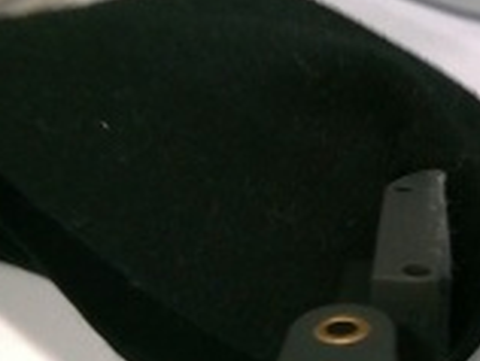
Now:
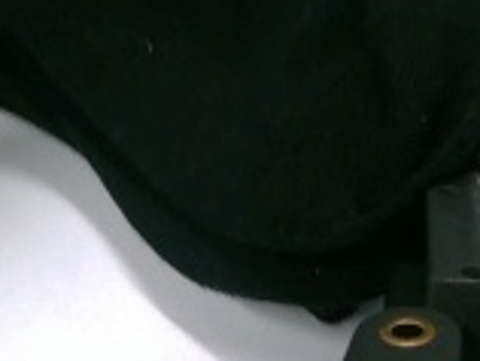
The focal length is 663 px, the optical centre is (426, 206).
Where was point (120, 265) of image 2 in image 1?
[24, 323]
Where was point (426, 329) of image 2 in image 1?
on the gripper
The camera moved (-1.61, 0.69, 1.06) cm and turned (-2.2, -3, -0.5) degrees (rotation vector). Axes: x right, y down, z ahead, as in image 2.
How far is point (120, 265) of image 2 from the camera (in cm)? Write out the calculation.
In image 1: (24, 323)
Lens distortion: small
Without the rotation = (24, 323) rotated by (2.2, 3, 0.5) degrees = (71, 291)
Disparity in x = 71 - 120 = -49 px
Pixels from centre = 71 - 426 = -355 px
Depth = (focal length · move right - pixels from centre · move ahead) / disparity = (663 · (-1.61) - (-355) · 1.06) / (-49) = (-1067.43 - (-376.3)) / (-49) = -691.13 / (-49) = 14.1 cm
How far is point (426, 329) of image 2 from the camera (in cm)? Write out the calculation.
In image 1: it moves with the camera, so can't triangulate
Depth by eye ≈ 7.0 cm
